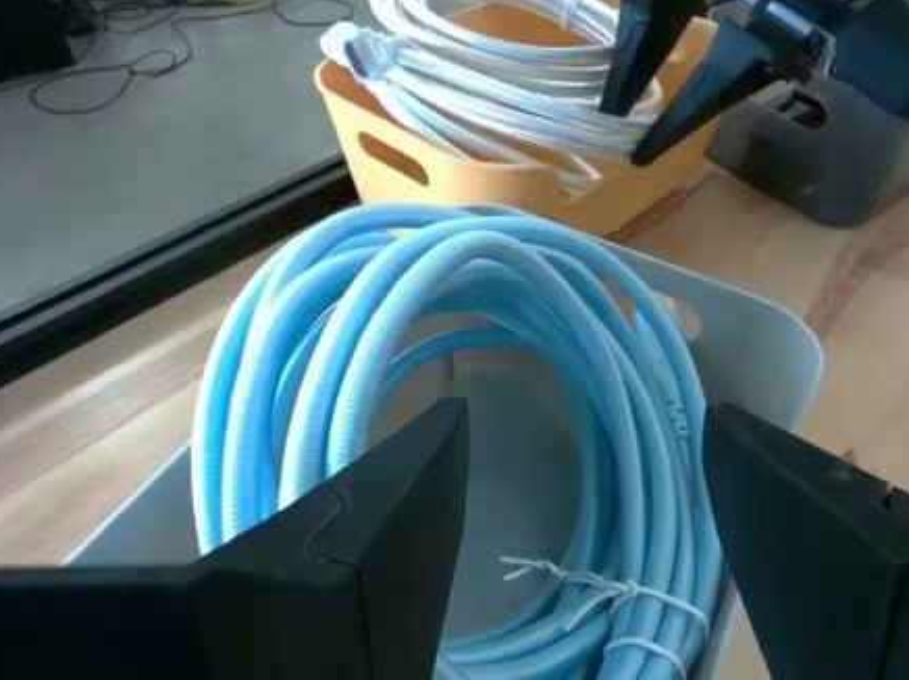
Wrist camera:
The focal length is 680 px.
Input: Pick right or left: where is the white bin near (768, 337) relative to the gripper jaws in the photo?
[a] left [b] right
Output: b
Input: Holding the gripper in place, does the orange bin near (375, 129) have to shift left to align with it horizontally?
[a] No [b] Yes
Output: a
Input: To get the orange bin near (375, 129) onto the white bin near (768, 337), is the required image direction down or up?
[a] up [b] down
Output: b
